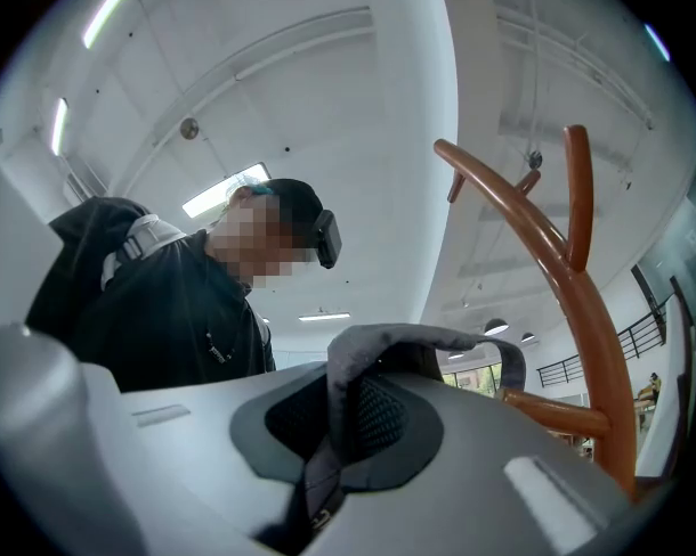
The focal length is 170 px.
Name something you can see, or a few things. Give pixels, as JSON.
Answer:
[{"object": "orange wooden coat rack", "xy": [575, 272]}]

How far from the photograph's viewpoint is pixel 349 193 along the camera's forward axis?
2269 millimetres

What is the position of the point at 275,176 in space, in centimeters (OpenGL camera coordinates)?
(-97.8, 139.1, -203.1)

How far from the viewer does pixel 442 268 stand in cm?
121.5

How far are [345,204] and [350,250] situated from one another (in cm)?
98.9

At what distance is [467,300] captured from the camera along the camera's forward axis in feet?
12.122

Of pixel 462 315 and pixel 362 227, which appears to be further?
pixel 462 315

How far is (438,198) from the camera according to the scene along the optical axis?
988mm

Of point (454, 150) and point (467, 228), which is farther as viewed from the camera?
point (467, 228)

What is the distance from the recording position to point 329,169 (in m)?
1.987

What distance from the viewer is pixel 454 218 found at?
2.802 feet

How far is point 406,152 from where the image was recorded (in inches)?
68.00

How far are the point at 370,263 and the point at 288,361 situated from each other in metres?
3.766

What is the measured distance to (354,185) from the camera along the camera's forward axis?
216.9 centimetres

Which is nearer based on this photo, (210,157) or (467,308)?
(210,157)

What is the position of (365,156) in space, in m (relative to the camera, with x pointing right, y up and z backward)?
(0.222, 1.481, -1.842)

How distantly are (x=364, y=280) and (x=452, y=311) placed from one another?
2.315 m

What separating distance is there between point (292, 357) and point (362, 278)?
319.0cm
